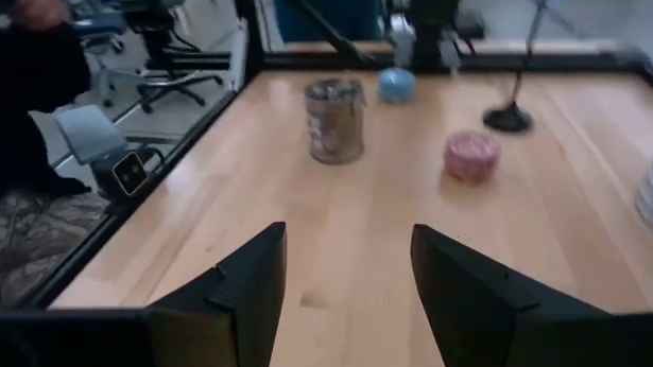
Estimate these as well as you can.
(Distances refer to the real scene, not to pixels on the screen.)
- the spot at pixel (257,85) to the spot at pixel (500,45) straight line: 52.4 centimeters
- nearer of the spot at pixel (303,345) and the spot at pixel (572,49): the spot at pixel (303,345)
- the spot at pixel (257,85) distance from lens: 70.1 centimeters
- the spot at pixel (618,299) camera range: 29.2 centimeters
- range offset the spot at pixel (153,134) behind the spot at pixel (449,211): 183.7 centimeters
